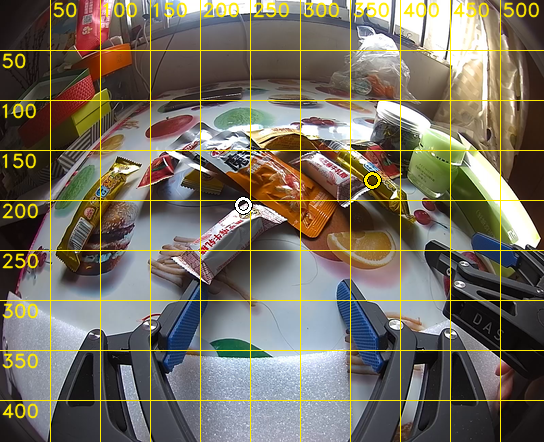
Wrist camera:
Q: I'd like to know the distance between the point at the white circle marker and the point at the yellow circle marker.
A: around 10.6 centimeters
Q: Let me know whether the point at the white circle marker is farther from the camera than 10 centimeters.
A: yep
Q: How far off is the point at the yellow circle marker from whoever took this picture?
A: around 15.4 centimeters
